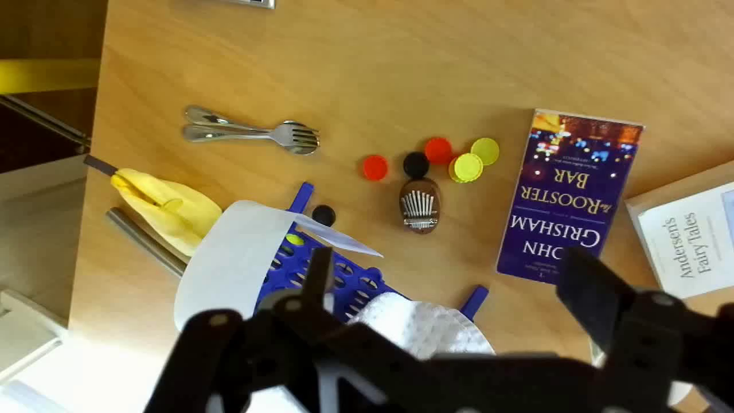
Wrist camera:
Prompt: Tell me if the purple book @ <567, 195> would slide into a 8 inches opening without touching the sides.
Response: Yes.

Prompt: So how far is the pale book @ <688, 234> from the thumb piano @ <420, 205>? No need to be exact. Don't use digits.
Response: Eleven inches.

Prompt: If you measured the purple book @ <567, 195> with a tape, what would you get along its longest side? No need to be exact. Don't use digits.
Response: Seven inches.

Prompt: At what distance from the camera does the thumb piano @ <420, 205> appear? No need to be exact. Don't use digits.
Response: Twenty inches.

